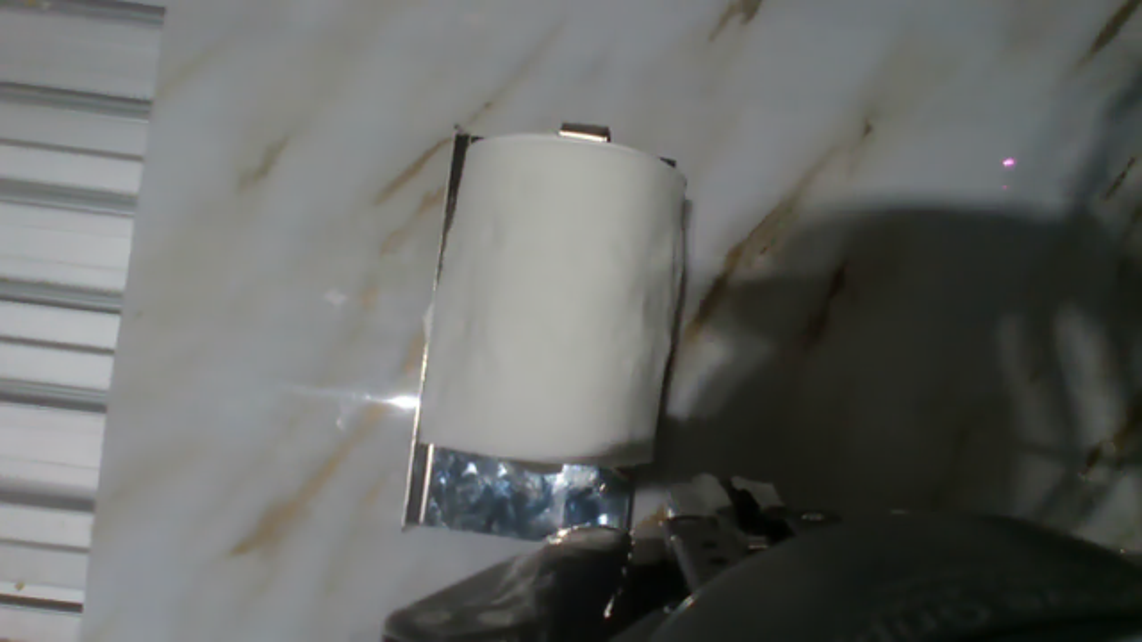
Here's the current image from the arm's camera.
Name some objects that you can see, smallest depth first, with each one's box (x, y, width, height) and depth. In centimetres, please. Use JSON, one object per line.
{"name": "white paper roll", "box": [421, 136, 264, 329], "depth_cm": 26.2}
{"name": "silver metal holder", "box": [403, 123, 230, 417], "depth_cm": 36.5}

